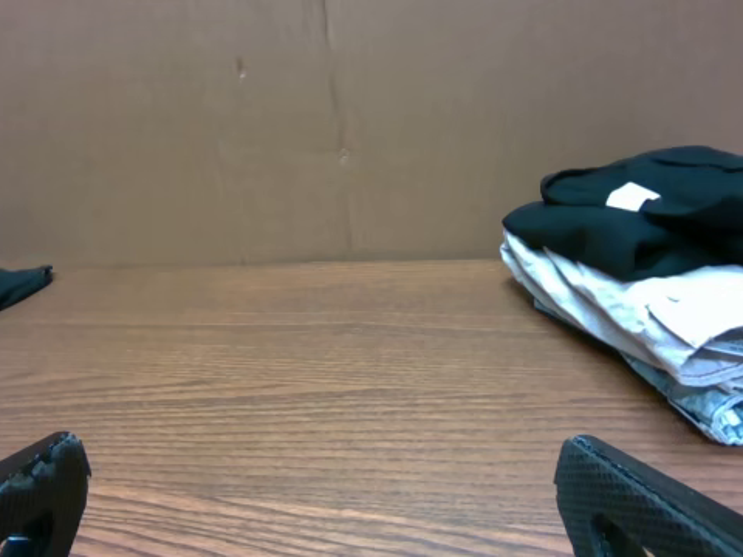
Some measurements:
Question: how far do I still have to push forward to be even with the small white tag at (629, 195)
Reply in plain English.
Answer: The small white tag at (629, 195): 30.9 centimeters.

Question: The small white tag at (629, 195) right of the gripper?
Answer: yes

